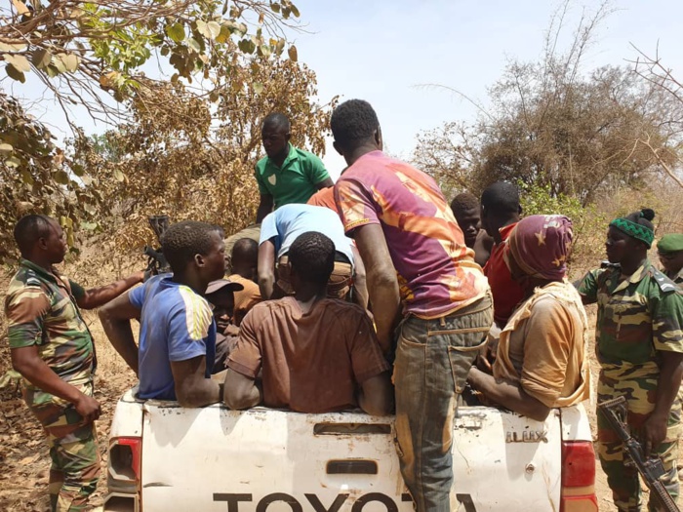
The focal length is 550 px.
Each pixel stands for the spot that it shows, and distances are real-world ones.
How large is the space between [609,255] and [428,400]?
73.2 inches

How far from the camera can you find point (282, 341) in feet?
7.28

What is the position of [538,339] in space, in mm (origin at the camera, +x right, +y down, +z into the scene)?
(769, 328, 2150)

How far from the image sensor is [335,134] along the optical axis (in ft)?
7.97

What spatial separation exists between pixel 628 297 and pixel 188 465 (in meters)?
2.55

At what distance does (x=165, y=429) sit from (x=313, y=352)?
0.65 m

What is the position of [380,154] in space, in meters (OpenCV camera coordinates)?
(0.16, -0.43, 2.32)

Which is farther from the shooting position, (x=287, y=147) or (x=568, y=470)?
(x=287, y=147)

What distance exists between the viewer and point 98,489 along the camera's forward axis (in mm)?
4262

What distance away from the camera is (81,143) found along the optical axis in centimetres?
439

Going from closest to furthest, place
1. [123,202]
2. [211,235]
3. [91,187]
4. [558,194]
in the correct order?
[211,235] → [91,187] → [123,202] → [558,194]

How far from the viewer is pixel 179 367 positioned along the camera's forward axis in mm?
2193

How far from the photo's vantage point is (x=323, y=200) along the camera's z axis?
369 cm

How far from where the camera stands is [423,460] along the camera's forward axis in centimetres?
203

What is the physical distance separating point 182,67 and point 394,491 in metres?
2.98

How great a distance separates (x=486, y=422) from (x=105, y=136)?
7.65 metres

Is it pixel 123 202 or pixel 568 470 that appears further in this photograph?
pixel 123 202

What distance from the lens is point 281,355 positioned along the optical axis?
7.25 ft

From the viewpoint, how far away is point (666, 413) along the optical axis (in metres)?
3.02

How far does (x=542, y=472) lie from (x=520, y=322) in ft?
1.89

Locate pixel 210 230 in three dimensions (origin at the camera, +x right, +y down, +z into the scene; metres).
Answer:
(-0.61, -0.12, 2.55)

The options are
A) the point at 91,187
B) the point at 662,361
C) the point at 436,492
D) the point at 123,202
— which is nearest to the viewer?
the point at 436,492

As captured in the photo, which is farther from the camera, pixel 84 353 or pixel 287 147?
pixel 287 147
